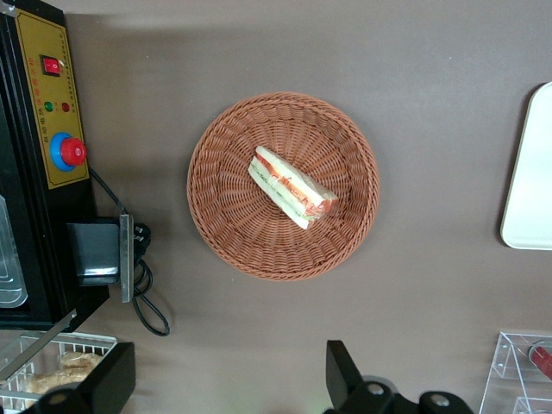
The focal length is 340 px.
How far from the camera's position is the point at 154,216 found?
59.3cm

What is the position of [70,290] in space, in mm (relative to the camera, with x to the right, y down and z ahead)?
(-325, 123, 518)

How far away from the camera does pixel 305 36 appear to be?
499 millimetres

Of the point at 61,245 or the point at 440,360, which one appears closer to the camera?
the point at 61,245

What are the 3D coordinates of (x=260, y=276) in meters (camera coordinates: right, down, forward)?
(-0.029, 0.107, 0.552)

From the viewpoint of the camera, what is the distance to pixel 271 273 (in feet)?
1.81

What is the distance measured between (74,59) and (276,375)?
26.47 inches

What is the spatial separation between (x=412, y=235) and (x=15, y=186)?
0.59 meters

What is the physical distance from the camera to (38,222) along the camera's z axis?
0.46 m

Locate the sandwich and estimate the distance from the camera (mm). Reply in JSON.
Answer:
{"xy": [291, 186], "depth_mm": 457}

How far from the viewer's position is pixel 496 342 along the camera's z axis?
622mm

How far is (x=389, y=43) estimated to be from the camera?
494 mm

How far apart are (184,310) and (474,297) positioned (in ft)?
1.77

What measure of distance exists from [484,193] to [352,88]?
0.28 m

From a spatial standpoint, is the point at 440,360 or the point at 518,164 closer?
the point at 518,164

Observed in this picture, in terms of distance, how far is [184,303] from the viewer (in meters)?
0.64

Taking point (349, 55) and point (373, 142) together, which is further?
point (373, 142)

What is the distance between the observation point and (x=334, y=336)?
0.64m
